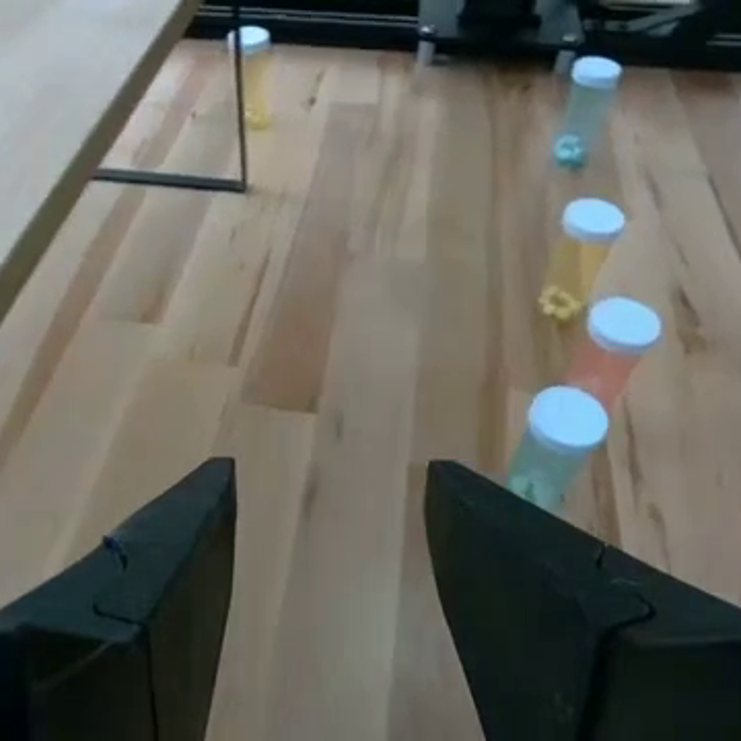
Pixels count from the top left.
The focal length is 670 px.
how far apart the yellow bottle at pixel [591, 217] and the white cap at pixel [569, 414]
approximately 4.7 inches
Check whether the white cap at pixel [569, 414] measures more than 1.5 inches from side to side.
no
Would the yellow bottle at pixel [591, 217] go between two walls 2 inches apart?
yes
